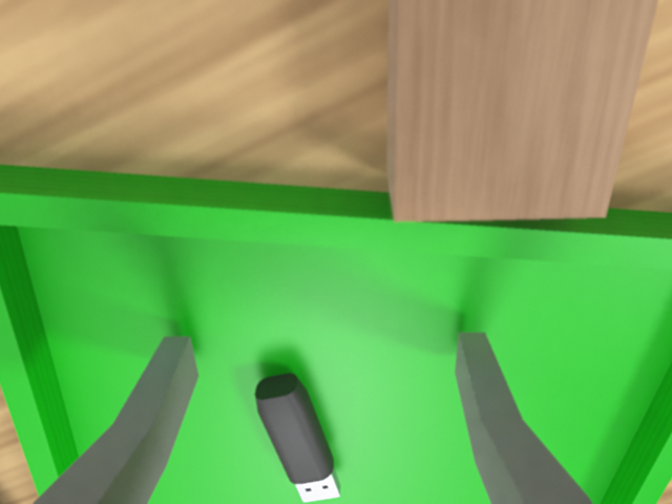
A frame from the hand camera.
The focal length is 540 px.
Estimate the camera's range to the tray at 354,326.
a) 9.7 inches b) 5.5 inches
b)
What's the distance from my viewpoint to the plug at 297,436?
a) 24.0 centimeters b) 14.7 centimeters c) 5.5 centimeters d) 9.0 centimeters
b)
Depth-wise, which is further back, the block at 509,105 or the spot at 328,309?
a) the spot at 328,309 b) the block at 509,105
a)
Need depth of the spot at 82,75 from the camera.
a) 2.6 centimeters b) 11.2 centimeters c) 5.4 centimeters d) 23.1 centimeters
b)
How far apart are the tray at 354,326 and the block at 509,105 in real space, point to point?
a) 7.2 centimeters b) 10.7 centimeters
a)
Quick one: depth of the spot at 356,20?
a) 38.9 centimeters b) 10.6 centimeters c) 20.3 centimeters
b)
